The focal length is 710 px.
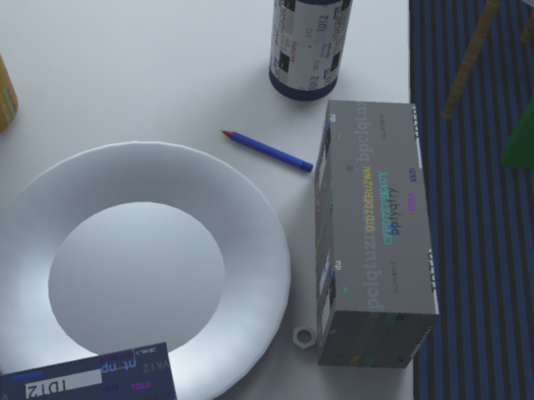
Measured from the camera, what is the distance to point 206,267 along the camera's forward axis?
1.758 ft

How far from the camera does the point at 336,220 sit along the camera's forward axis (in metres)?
0.455

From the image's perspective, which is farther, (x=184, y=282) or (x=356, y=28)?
(x=356, y=28)

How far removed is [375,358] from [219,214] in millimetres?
163

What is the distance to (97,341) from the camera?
1.643 ft

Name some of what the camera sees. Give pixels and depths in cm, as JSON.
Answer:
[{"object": "pen", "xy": [269, 151], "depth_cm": 59.2}, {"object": "box", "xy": [372, 237], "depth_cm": 44.9}]

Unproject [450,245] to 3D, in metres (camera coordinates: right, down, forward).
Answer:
(0.420, 0.104, 1.627)

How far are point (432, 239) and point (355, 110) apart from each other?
118.3 centimetres

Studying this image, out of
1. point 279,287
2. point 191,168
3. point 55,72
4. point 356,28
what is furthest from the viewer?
point 356,28

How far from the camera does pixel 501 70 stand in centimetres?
192.3

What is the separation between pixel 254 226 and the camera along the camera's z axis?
0.544 meters

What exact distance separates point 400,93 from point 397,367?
257 millimetres

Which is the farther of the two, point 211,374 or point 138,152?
point 138,152

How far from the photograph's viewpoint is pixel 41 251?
532mm

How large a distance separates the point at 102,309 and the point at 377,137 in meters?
0.231

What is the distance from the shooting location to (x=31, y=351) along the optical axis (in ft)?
1.594

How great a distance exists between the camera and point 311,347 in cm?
50.7

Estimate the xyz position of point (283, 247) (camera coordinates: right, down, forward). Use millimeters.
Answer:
(12, 35, 530)
